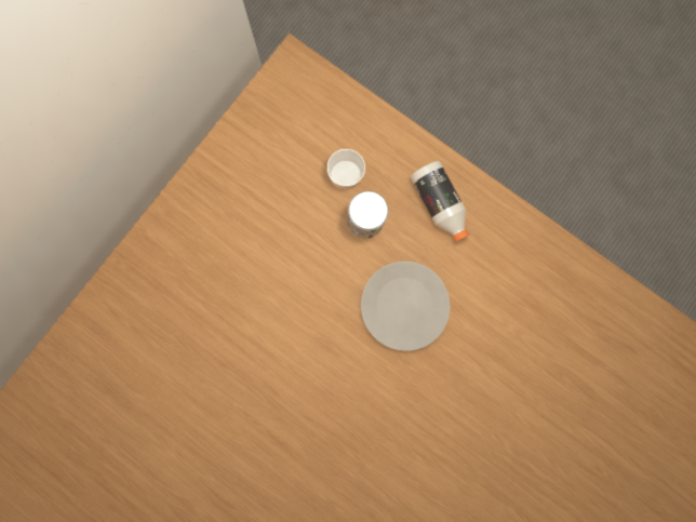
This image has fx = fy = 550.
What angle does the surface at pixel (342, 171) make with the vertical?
~90 deg

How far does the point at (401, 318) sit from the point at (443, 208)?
~23.1 centimeters

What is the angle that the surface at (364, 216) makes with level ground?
~0 deg

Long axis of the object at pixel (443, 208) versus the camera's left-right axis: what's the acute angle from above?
~63 deg

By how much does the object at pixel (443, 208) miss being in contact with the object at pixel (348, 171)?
~9.3 centimeters

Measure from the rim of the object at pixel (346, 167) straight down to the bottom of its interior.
~5.8 centimeters

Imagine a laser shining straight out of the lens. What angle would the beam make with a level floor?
~84 deg

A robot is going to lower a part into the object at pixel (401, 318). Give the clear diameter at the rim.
~17.1 centimeters

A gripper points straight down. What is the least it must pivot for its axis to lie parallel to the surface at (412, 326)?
~89 deg

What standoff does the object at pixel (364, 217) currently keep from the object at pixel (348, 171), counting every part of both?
~2.8 centimeters

